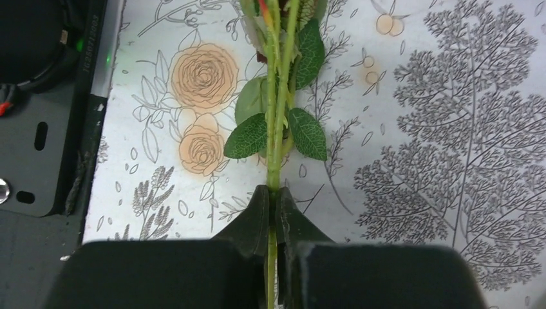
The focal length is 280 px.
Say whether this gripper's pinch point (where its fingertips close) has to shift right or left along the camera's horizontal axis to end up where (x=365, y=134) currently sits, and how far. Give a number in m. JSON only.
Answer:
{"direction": "right", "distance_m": 0.049}

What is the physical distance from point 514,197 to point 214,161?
16.2 centimetres

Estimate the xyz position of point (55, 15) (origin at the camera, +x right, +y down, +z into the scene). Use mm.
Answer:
(-114, -74, 142)

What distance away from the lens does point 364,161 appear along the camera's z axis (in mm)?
151

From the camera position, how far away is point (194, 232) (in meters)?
0.157

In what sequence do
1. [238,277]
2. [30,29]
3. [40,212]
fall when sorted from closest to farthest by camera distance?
1. [238,277]
2. [30,29]
3. [40,212]

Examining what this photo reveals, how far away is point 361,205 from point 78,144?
0.543 feet

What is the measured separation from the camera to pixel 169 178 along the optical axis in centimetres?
15.8

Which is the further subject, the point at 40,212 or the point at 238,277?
the point at 40,212

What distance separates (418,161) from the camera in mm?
149

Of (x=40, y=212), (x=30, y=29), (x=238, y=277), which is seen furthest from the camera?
(x=40, y=212)

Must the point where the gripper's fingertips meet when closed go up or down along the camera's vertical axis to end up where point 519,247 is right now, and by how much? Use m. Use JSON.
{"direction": "down", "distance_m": 0.029}

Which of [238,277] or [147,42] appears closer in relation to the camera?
[238,277]

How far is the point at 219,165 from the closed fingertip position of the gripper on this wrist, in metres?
0.034

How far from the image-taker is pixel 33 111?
0.155 meters

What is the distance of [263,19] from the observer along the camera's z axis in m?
0.135

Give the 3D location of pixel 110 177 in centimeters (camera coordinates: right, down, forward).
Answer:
(-9.6, 1.2, 16.0)

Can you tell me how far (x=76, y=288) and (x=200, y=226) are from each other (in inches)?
5.12

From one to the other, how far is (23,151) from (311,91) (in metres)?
0.166

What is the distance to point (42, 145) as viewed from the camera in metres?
0.157

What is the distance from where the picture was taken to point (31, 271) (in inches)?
6.40

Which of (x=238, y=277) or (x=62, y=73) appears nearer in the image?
(x=238, y=277)

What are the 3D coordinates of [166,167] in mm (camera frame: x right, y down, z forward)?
(-62, 5, 158)

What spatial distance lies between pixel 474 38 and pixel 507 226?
101mm

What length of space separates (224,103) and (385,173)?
0.097 meters

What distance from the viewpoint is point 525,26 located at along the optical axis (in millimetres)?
145

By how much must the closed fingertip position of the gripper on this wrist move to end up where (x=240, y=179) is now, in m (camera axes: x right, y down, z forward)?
(-0.019, -0.006, 0.006)
